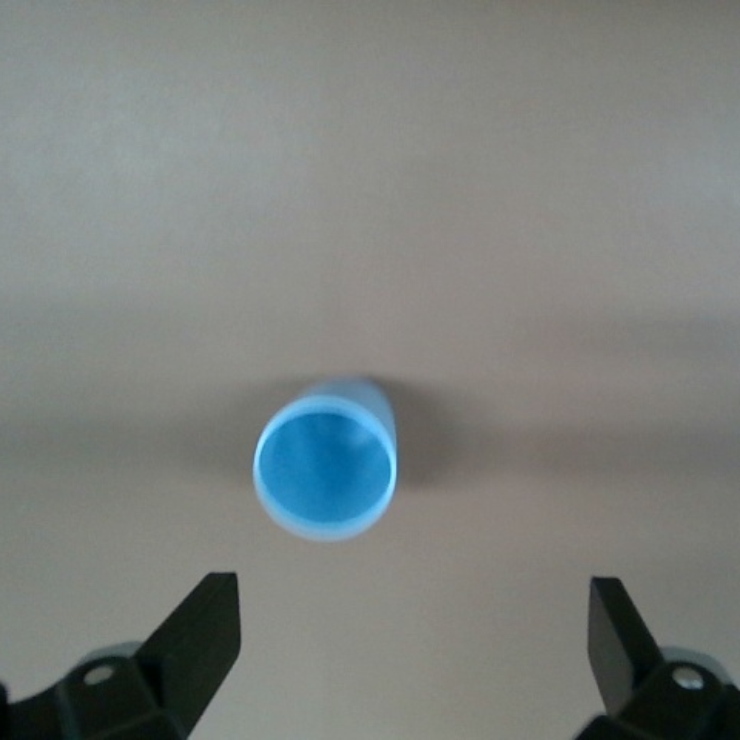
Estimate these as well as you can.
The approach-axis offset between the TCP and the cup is 26.0 cm.
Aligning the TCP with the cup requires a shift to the left.
